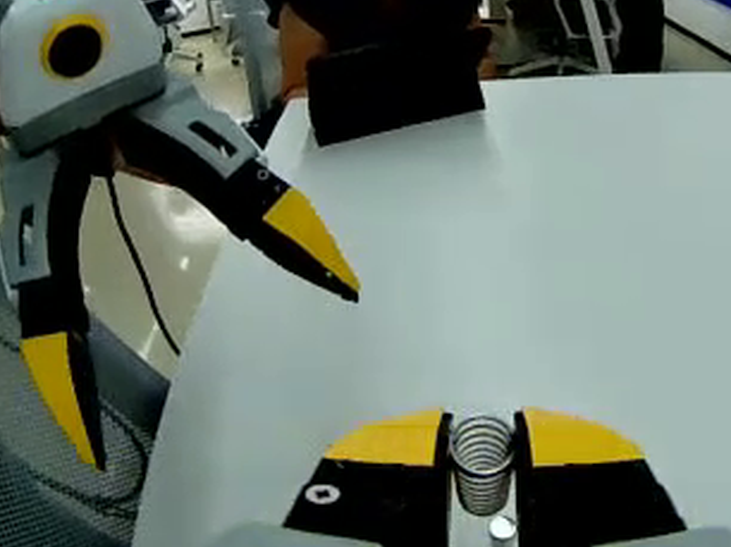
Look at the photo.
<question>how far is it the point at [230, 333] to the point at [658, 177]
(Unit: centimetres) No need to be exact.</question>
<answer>44 centimetres</answer>
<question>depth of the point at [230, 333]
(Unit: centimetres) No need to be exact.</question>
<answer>39 centimetres</answer>
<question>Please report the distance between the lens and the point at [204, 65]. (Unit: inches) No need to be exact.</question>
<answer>143 inches</answer>
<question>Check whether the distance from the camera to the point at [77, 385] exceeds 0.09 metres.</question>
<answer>yes</answer>
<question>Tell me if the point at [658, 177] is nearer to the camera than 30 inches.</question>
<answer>yes</answer>
